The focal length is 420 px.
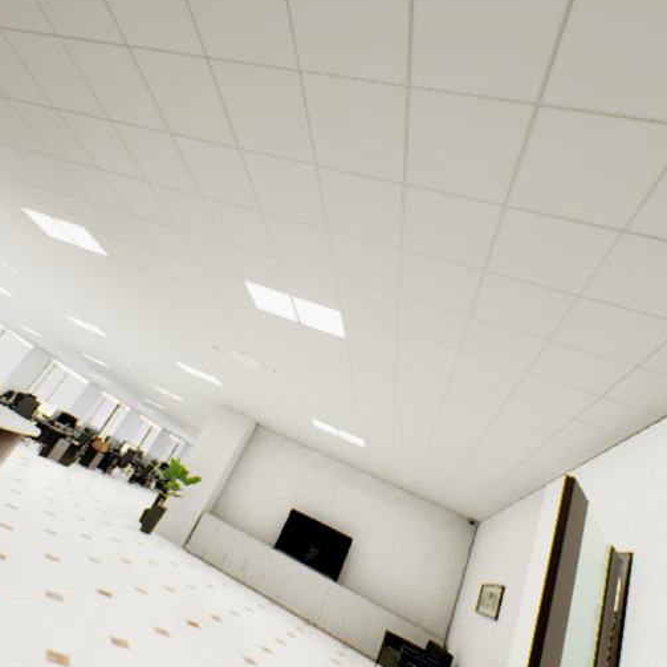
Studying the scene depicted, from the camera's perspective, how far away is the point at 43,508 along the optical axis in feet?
20.8

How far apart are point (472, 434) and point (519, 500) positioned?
7.23ft

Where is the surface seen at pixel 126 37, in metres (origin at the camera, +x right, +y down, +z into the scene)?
(-1.04, -1.49, 2.11)

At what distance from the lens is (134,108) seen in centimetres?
253

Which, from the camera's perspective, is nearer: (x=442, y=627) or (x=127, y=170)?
(x=127, y=170)

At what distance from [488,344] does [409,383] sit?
4.40ft

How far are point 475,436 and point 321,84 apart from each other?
3.99 m

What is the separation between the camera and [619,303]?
87.0 inches

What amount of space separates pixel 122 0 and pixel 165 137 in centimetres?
77

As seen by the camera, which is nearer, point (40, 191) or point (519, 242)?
point (519, 242)

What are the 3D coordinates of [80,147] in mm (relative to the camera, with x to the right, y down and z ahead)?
(-1910, -1400, 3167)

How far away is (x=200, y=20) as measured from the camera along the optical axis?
1856 millimetres

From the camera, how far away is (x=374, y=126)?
1.94 m

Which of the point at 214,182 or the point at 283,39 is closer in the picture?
the point at 283,39

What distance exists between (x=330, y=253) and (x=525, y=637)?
4040 millimetres

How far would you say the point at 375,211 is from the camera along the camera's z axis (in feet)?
7.88

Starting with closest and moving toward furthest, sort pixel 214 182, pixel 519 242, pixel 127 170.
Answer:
pixel 519 242
pixel 214 182
pixel 127 170

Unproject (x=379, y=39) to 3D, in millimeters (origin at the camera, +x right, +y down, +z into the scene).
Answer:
(176, -1120, 1606)

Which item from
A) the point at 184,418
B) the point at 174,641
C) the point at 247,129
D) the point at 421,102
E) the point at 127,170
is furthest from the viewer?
the point at 184,418

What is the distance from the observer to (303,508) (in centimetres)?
938

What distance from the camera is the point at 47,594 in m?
3.63

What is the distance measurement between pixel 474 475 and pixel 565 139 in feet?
17.4

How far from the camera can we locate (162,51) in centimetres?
208
